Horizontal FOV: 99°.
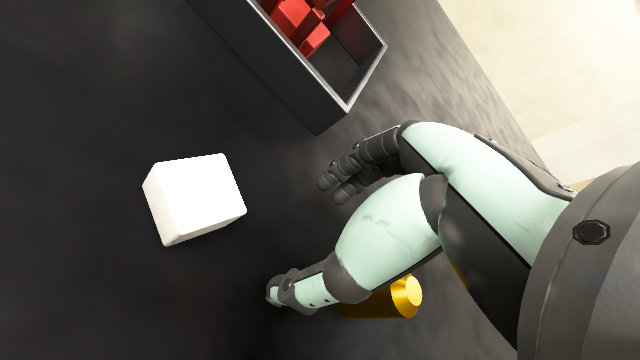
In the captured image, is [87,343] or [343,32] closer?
[87,343]

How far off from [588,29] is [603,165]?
275.1 centimetres

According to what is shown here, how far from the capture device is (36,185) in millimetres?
113

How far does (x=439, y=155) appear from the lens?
0.08 m

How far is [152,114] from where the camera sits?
0.507 feet

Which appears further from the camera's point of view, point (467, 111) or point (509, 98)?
point (509, 98)

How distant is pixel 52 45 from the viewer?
5.32 inches

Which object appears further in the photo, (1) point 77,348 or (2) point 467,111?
(2) point 467,111

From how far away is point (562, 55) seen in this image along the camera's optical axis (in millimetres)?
3730

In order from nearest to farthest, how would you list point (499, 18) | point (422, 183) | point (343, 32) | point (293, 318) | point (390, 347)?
point (422, 183) → point (293, 318) → point (390, 347) → point (343, 32) → point (499, 18)

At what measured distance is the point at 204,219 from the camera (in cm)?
12.4

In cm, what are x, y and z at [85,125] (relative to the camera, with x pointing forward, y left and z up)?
(13.2, 11.2, 2.6)

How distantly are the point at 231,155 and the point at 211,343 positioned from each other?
4.13 inches

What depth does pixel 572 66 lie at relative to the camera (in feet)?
12.36

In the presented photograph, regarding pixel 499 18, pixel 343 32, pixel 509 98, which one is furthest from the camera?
pixel 509 98

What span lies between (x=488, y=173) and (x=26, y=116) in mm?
177

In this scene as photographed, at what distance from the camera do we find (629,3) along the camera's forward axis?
3.21 m

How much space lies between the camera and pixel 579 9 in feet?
11.12

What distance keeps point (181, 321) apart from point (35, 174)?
0.287 ft

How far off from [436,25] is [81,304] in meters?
0.87

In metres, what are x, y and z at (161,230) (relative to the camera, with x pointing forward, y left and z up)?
(0.130, 0.075, -0.024)

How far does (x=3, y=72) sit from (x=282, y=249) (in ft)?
0.51

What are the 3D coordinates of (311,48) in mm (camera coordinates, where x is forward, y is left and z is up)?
(240, 7, 114)
